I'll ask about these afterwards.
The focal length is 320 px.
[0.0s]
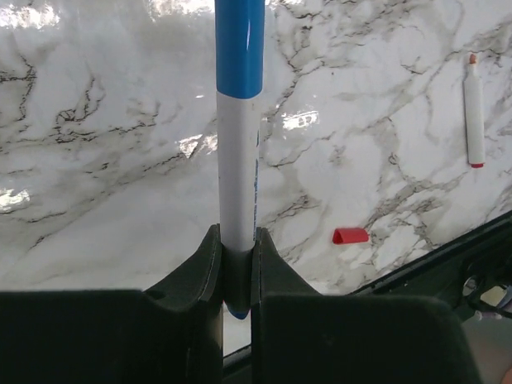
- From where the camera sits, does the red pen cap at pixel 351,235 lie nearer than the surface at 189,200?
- No.
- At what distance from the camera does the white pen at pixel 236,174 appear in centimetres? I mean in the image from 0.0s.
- 9.7 cm.
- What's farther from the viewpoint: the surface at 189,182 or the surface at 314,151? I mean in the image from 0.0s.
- The surface at 314,151.
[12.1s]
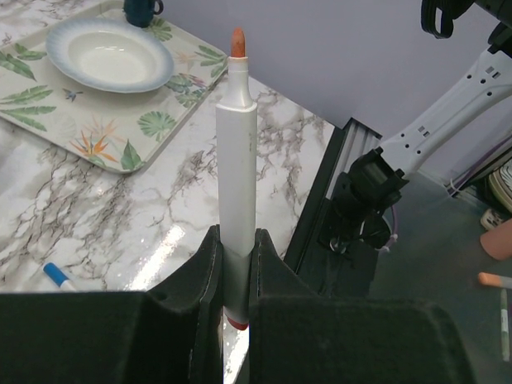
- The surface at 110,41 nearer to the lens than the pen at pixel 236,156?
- No.
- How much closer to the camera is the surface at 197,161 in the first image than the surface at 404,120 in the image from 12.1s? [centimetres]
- 58.3 cm.
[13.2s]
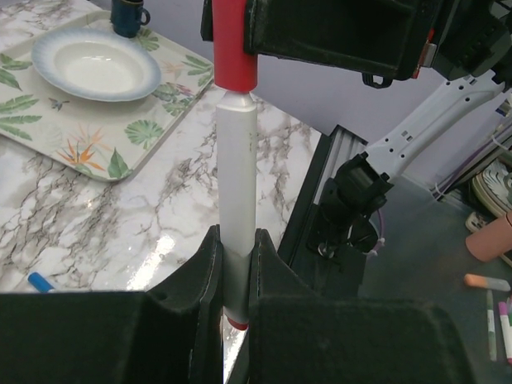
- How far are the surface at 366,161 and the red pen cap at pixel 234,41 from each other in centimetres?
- 46.5 cm.
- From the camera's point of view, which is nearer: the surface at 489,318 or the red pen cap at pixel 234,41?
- The red pen cap at pixel 234,41.
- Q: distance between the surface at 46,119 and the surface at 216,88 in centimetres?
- 36.1 cm.
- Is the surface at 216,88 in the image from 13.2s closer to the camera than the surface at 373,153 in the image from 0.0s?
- No.
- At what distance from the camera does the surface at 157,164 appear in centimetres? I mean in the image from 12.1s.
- 52.6 cm.
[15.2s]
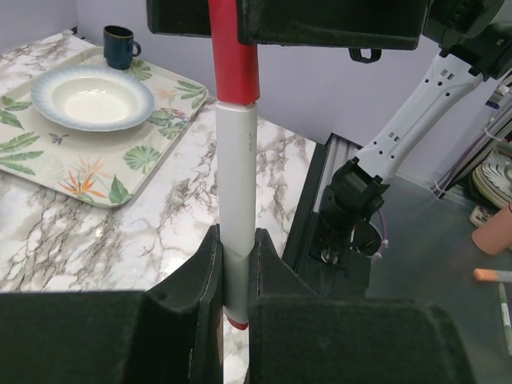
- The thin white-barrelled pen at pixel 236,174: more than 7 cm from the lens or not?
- Yes.
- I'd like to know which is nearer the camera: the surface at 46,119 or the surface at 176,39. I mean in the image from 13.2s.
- The surface at 46,119.
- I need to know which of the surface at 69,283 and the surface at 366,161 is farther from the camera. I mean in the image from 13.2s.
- The surface at 366,161.
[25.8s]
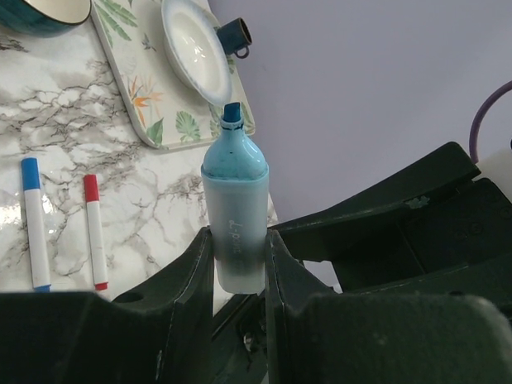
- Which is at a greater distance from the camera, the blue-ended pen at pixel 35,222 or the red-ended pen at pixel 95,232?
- The red-ended pen.
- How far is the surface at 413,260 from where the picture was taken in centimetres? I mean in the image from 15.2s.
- 62.3 cm.
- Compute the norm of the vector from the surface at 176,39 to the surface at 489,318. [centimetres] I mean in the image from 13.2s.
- 92.9 cm.
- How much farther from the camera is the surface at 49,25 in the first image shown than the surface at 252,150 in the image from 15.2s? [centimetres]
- 4.0 cm.
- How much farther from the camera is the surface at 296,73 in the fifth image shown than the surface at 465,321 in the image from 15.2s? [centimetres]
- 27.2 cm.
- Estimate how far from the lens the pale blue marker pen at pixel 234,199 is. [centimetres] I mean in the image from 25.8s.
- 11.3 cm.
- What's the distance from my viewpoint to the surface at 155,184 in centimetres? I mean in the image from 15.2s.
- 56.3 cm.
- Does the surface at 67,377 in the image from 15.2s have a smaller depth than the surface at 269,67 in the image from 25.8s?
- Yes.
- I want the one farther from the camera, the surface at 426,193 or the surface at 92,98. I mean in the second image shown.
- The surface at 426,193.
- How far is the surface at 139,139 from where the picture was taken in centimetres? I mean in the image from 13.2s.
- 55.9 cm.
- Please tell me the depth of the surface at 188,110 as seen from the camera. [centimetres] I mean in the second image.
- 62.2 cm.
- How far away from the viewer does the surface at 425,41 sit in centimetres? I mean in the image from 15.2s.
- 65.7 cm.
